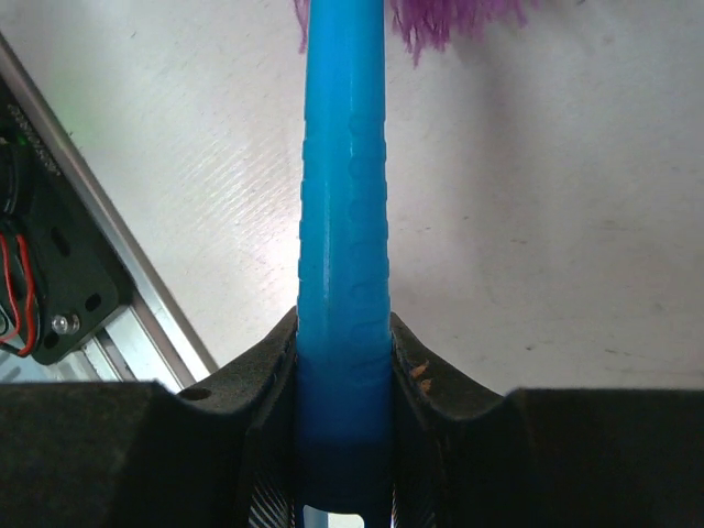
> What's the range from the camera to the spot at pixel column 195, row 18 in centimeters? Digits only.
19.5
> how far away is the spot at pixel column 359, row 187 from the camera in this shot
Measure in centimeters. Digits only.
10.2
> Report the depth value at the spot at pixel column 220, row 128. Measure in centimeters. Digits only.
19.6
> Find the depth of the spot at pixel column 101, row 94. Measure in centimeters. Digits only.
21.2
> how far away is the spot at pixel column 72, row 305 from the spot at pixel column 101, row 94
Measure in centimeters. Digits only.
10.6
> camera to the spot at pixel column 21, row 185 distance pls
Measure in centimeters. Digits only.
21.0
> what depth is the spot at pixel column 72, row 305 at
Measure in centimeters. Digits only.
21.7
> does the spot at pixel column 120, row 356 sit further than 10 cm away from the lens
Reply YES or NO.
YES
